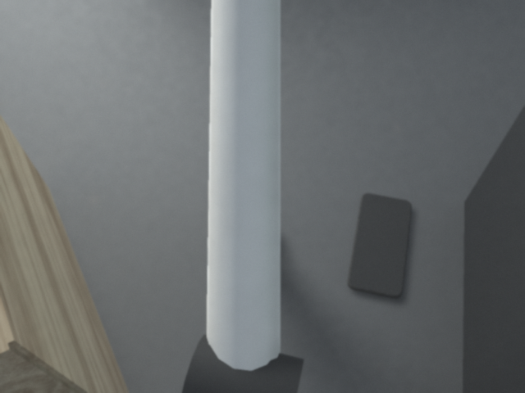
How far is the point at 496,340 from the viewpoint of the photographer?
57.2 centimetres

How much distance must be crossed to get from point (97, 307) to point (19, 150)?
0.218 meters

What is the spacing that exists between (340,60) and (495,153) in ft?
1.103

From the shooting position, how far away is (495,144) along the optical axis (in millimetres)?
834

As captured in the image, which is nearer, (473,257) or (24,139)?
(473,257)

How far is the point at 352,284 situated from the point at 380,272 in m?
0.041

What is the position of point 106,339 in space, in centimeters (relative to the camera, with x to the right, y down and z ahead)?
(-18.9, 17.3, 67.5)

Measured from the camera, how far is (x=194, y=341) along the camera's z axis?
689 mm

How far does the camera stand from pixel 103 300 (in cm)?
71.7

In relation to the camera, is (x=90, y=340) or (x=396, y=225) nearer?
(x=90, y=340)

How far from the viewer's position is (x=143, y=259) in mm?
745

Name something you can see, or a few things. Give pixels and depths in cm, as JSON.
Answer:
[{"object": "phone", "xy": [380, 246], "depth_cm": 74.3}]

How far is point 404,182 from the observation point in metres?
0.802

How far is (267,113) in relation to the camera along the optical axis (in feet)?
1.011

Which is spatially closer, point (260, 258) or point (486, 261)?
point (260, 258)

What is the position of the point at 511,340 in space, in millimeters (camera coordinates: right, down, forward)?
(238, 137, 533)

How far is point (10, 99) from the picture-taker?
88.5 cm

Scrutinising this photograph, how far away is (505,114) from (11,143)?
2.307ft
